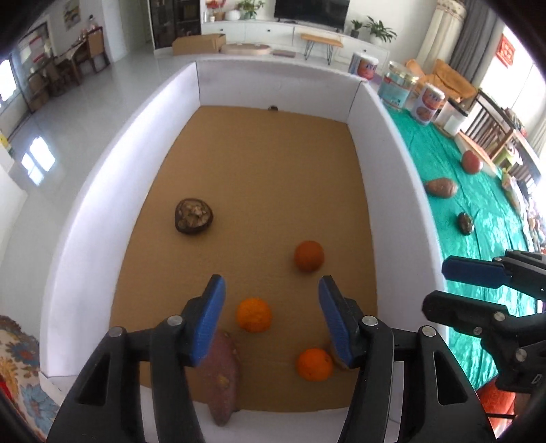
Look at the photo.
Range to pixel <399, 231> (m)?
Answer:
0.173 m
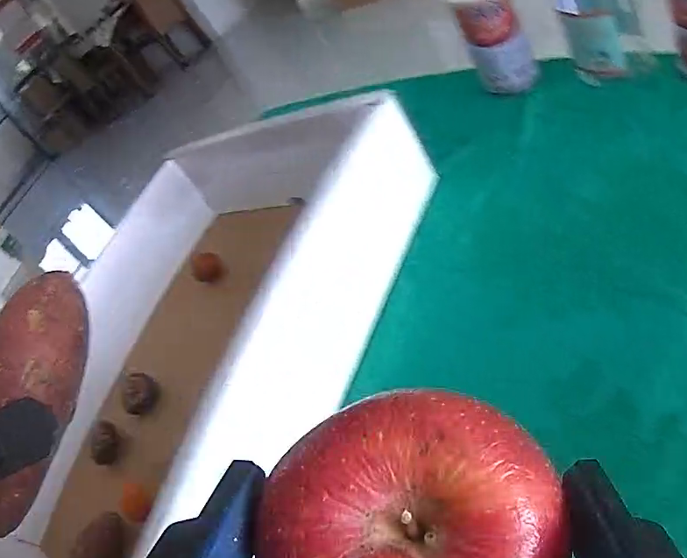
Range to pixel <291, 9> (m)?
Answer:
3.560 m
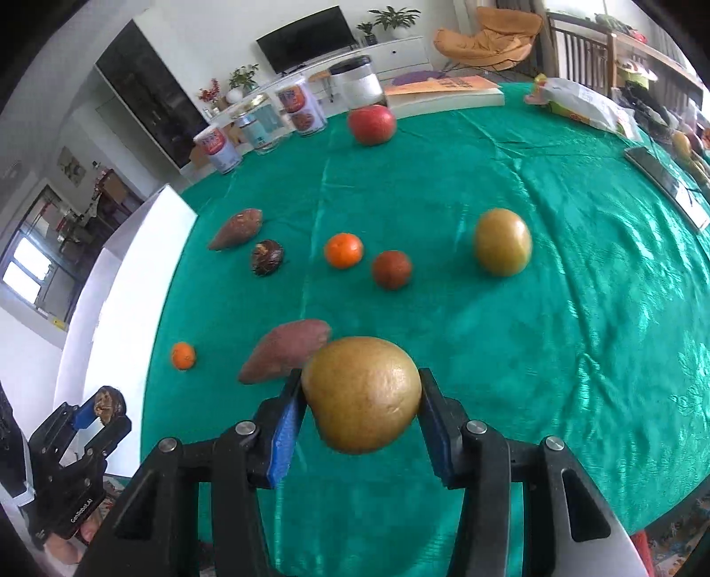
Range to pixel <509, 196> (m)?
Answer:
0.232 m
